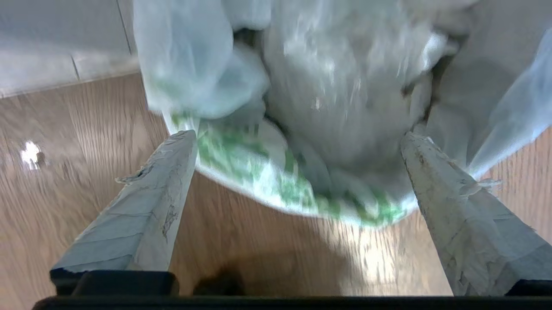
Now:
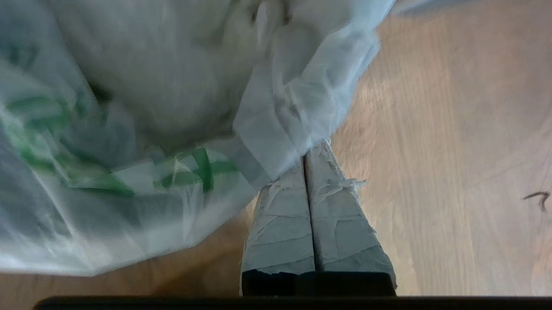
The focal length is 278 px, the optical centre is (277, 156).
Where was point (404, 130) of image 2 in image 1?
[497, 189]
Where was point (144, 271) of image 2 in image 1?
[224, 242]
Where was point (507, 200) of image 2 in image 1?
out of view
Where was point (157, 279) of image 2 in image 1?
[231, 252]
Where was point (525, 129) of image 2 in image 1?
out of view
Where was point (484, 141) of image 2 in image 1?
out of view
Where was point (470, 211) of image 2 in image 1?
out of view
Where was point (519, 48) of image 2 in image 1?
out of view
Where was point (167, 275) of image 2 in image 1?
[241, 252]
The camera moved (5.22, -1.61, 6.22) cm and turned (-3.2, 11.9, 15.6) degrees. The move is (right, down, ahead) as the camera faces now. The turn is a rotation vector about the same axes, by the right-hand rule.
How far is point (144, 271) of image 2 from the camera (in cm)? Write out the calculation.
Match in image 1: (224, 242)
Lens distortion: small
Without the rotation = (224, 242) rotated by (3.2, -11.9, -15.6) degrees = (188, 249)
Shift in x = 188 - 144 = 44 px
Pixels from centre = 188 - 277 = -89 px
Depth = (focal length * move right - pixels from centre * move ahead) / shift = (278 * 5.22 - (-89) * 6.22) / 44 = (1451.16 - (-553.58)) / 44 = 2004.74 / 44 = 45.6 cm
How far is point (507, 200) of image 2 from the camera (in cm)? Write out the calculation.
Match in image 1: out of view, so can't triangulate
Depth by eye: about 55.6 cm
